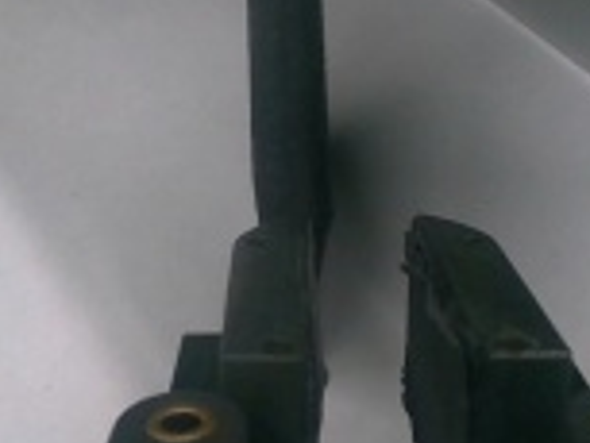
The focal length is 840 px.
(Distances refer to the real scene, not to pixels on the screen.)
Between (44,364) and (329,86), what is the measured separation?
0.083 meters

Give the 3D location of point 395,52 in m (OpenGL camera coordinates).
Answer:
(0.022, 0.038, -0.187)

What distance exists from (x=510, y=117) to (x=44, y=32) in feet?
0.370

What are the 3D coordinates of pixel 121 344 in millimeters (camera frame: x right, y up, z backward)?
(-31, -22, -151)

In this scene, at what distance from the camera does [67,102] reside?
18.9 centimetres

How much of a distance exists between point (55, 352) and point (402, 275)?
65mm

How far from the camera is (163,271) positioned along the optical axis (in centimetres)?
15.9

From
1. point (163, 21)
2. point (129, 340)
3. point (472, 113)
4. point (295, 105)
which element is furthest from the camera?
point (163, 21)

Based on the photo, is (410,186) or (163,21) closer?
(410,186)

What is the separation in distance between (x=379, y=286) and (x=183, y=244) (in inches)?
1.54

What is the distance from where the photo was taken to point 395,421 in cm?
13.7

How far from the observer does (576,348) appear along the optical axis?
14.2 centimetres

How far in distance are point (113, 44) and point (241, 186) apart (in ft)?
0.183

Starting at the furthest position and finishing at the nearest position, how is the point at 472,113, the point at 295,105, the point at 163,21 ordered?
the point at 163,21 > the point at 472,113 > the point at 295,105

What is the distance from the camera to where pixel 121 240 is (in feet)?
0.541

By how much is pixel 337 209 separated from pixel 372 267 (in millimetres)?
15

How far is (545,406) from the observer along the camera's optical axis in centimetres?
7.3

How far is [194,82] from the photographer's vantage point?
18.8 cm

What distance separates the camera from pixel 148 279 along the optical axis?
0.159 m

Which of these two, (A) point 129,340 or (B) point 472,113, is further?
(B) point 472,113

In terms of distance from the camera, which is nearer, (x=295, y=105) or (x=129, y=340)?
(x=295, y=105)

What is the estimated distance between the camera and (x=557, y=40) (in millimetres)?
182

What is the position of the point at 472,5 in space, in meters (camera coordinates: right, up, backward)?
(0.041, 0.050, -0.193)
